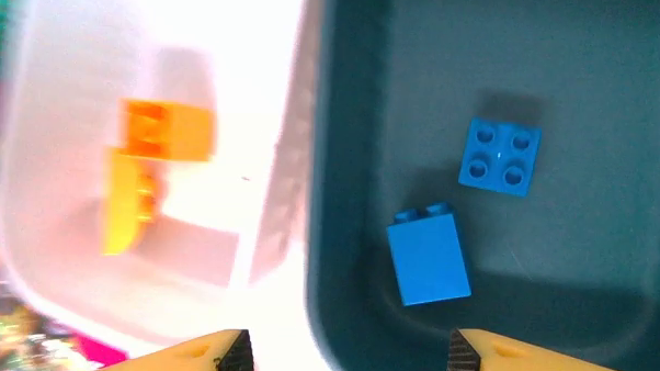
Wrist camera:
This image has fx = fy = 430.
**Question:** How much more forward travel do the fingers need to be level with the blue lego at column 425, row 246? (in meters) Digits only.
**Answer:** 0.098

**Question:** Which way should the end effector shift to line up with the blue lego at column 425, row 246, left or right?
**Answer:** right

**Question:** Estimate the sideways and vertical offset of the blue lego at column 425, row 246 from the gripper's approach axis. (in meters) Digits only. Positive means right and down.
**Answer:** (0.035, 0.038)

